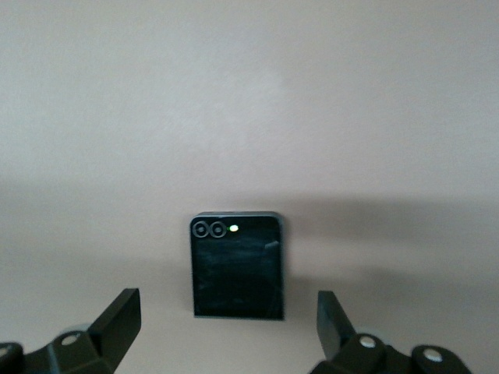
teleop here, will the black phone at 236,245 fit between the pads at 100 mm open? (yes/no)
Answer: Yes.
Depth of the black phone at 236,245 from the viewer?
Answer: 23.5 cm.
